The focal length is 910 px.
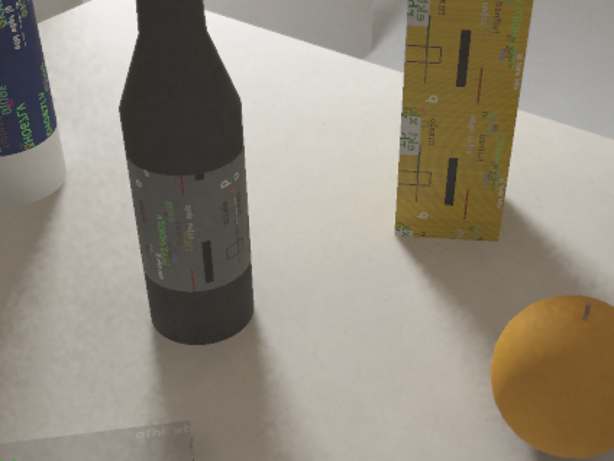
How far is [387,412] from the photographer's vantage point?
48.4cm

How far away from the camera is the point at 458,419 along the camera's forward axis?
479 millimetres

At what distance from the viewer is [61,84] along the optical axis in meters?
0.778

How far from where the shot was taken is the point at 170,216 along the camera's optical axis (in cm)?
47.6

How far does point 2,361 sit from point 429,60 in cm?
29.2

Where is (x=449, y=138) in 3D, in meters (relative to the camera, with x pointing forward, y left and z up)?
(0.559, -0.088, 0.057)

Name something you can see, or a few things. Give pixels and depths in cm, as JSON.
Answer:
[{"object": "box", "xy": [462, 68], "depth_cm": 53.0}, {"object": "bottle", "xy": [184, 142], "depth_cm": 44.9}]

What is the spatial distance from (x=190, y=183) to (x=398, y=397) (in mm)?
159

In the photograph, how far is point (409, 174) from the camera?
0.578m

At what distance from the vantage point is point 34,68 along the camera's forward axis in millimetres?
604

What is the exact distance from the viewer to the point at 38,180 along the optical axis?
2.093ft

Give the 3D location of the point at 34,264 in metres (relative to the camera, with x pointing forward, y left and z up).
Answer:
(0.590, 0.167, -0.021)

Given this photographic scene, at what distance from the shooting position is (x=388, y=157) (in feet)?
2.257
